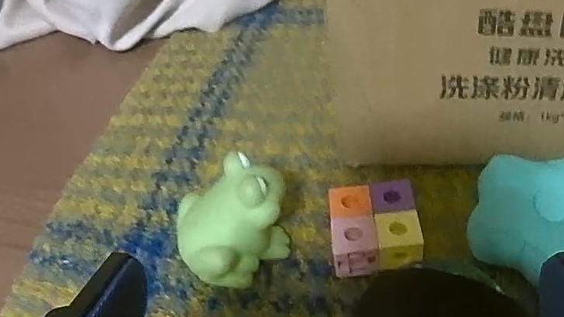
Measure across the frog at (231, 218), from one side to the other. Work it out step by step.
Real size ≈ 4.6 cm
Edge pixels: (203, 190), (273, 260)
Size in pixels = √((273 - 203)² + (260 - 190)²) = 99 px
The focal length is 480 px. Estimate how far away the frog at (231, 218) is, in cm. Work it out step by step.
Depth = focal length × real size / size in pixels = 480 × 4.6 / 99 = 22.3 cm
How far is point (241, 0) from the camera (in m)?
0.422
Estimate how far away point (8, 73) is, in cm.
42.2
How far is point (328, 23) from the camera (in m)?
0.209
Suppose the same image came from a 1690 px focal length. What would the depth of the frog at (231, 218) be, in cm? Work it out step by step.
Depth = focal length × real size / size in pixels = 1690 × 4.6 / 99 = 78.5 cm
